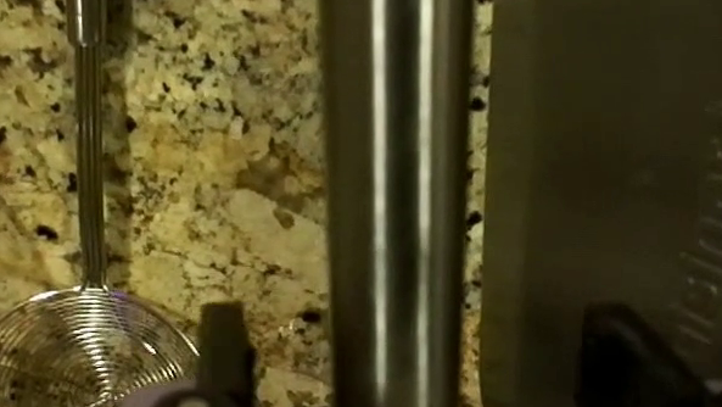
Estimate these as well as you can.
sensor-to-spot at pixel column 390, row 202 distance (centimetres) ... 11.8
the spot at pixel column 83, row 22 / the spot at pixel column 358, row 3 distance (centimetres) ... 30.0
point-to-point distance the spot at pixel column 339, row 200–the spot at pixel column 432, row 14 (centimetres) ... 2.8
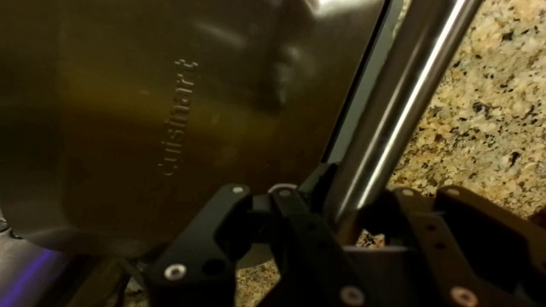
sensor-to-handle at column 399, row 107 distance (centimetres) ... 11.0
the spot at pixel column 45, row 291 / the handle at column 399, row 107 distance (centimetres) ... 39.0
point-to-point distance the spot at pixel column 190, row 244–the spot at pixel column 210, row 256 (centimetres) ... 0.9
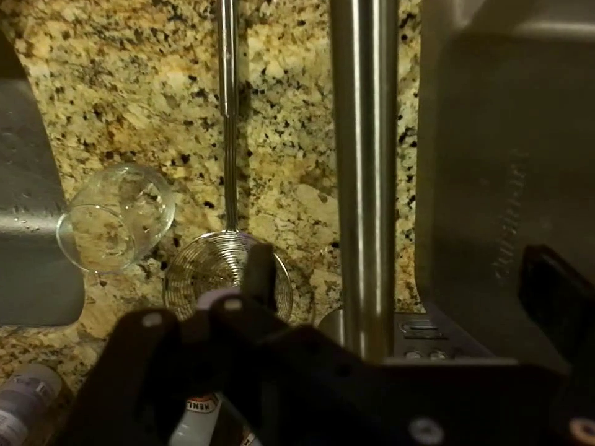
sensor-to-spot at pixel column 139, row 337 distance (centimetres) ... 10.3
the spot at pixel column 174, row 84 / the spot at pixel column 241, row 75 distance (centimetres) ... 6.5
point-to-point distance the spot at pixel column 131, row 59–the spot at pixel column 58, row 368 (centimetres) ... 42.5
